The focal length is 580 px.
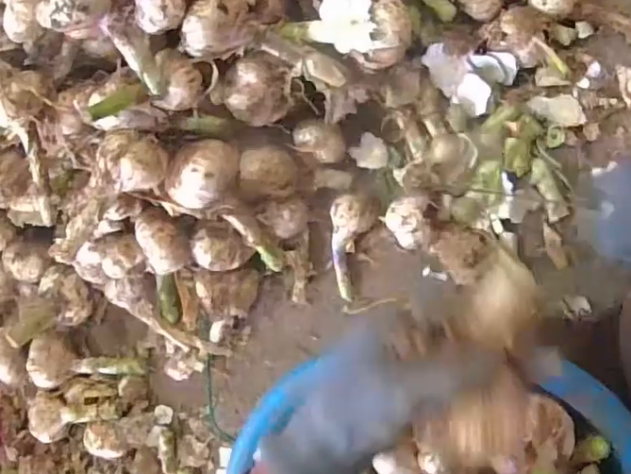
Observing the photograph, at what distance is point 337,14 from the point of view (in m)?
0.396

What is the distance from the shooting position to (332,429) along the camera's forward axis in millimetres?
253

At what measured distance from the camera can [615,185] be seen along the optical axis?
1.095 feet

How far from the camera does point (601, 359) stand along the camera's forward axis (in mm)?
457

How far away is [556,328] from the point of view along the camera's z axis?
472 millimetres

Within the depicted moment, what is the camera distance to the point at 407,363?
0.242 m

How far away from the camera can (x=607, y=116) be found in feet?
1.483

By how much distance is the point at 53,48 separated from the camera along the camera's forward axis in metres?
0.430

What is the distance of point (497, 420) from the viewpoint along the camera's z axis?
0.243 meters
